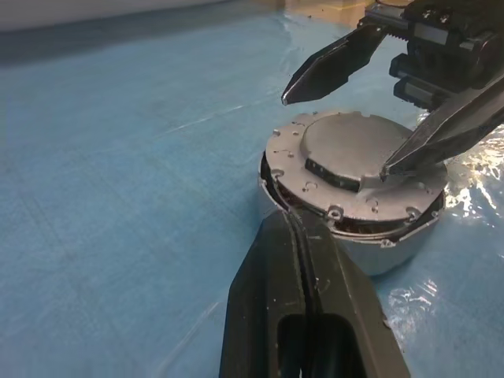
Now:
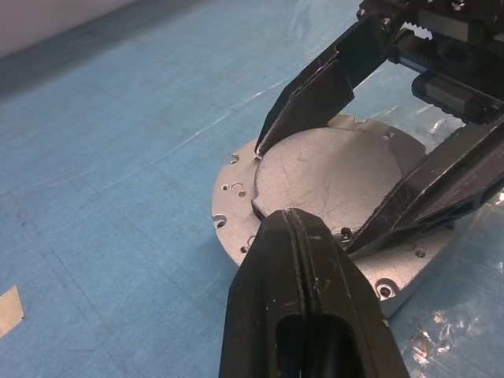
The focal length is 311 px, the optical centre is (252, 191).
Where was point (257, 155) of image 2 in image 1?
moved
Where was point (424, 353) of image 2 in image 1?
hidden
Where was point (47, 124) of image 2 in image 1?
[42, 95]
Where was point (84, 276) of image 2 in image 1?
[54, 219]
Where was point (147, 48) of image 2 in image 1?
[150, 51]
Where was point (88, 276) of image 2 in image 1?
[58, 220]
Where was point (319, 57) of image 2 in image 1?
moved
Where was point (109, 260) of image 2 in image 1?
[81, 210]
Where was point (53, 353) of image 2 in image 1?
[13, 275]
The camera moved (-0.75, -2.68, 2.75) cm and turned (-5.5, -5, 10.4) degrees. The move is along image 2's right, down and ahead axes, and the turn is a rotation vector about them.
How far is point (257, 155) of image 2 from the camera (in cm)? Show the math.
In image 1: it moved, so can't triangulate
Depth by eye: about 13.9 cm
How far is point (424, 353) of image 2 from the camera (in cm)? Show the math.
In image 1: hidden, so can't triangulate
Depth by eye: about 11.3 cm
